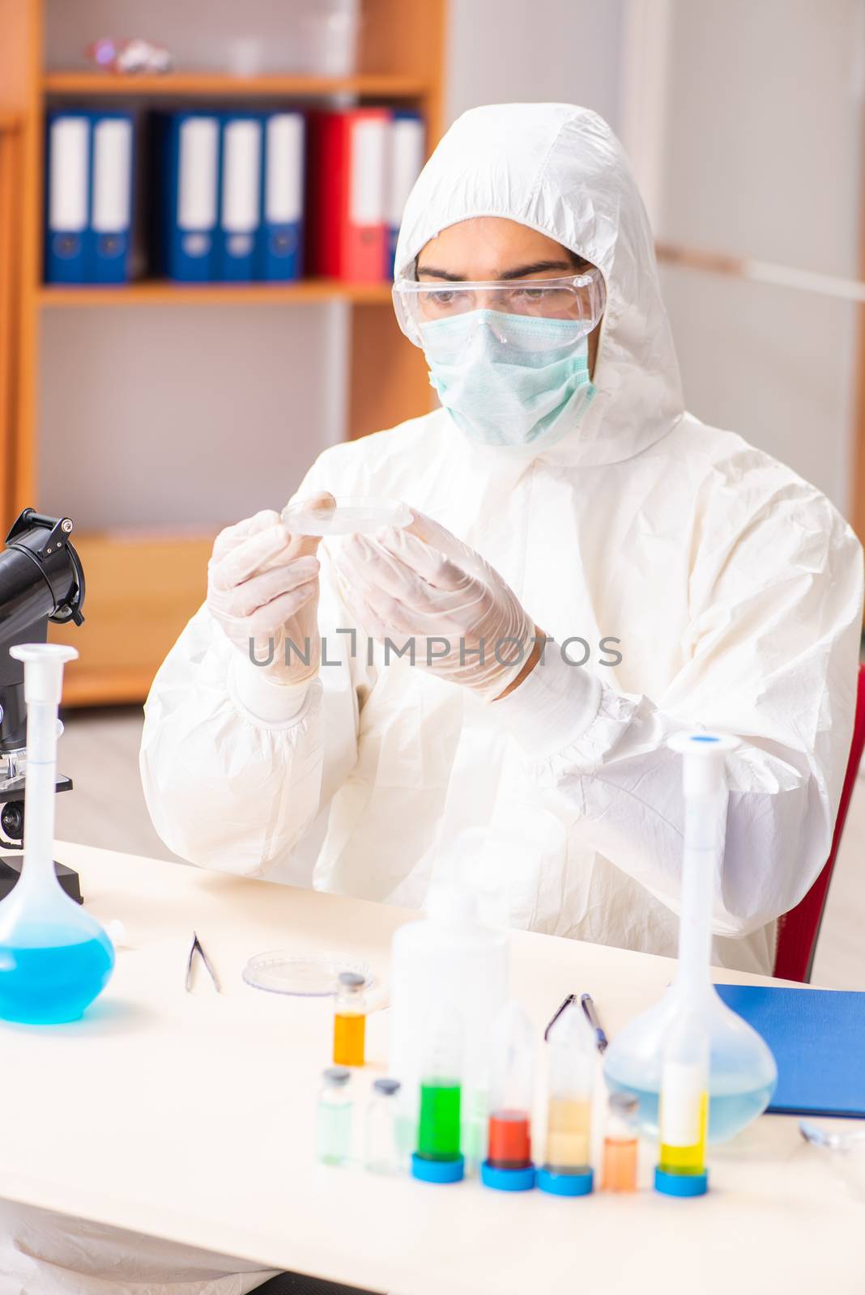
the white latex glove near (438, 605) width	0.10m.
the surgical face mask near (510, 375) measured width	0.15m.
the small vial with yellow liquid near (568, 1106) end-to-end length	0.12m.
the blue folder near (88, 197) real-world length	0.28m.
